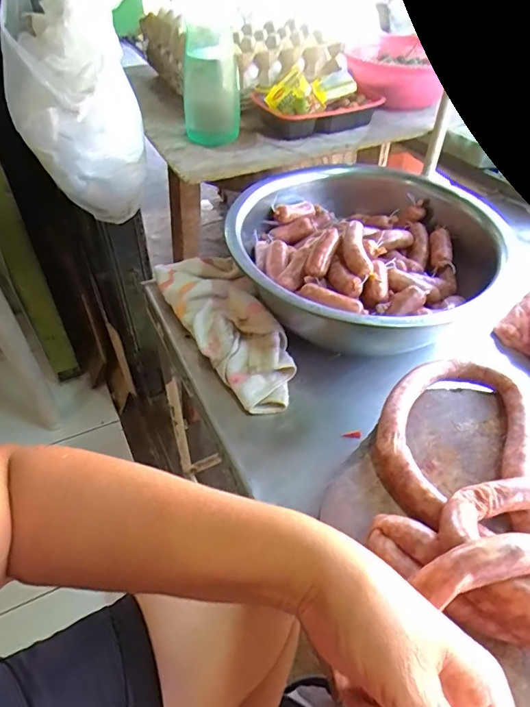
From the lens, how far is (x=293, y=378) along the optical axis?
0.612 metres

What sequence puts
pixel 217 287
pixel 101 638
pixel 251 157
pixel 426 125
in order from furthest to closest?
pixel 426 125
pixel 251 157
pixel 217 287
pixel 101 638

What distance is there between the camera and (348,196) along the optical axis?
0.807 m

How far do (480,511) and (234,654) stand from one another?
0.287 meters

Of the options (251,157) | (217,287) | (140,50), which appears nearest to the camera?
(217,287)

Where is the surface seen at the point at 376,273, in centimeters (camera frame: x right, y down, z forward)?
(14.2, -10.1, 60.6)

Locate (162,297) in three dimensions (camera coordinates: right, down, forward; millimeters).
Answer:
(-149, -81, 699)

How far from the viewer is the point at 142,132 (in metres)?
0.794

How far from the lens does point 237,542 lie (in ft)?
0.843

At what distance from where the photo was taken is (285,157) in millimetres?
769

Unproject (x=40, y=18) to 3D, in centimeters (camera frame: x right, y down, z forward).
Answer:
(-34.6, -51.5, 73.6)

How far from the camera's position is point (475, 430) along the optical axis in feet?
1.489

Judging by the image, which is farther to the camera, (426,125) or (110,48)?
(426,125)

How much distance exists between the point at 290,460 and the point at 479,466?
206 mm

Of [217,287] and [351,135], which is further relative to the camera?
[351,135]

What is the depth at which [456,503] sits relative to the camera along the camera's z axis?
0.353 meters

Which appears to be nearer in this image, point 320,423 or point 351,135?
point 320,423

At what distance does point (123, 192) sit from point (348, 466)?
623mm

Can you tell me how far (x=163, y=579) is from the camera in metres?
0.281

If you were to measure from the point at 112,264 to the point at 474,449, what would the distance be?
87.7cm

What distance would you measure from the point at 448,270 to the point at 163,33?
709 millimetres

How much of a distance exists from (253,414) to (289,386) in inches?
2.44

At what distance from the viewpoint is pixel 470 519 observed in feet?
1.126
